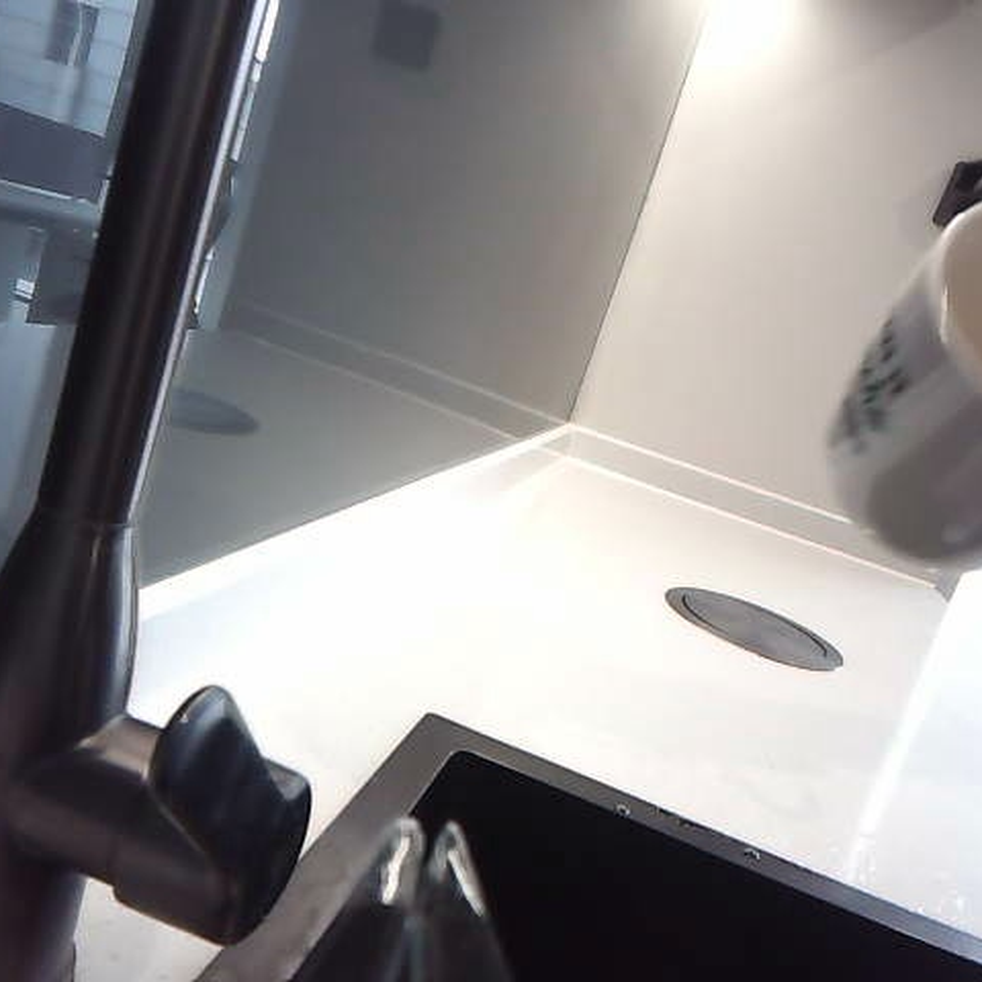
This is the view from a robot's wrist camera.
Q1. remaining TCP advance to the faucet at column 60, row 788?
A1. Still 9.9 centimetres.

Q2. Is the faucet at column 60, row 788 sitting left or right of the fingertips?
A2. left

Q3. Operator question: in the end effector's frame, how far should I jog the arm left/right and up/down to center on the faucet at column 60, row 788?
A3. You'd move 10.3 centimetres to the left and 9.4 centimetres down.

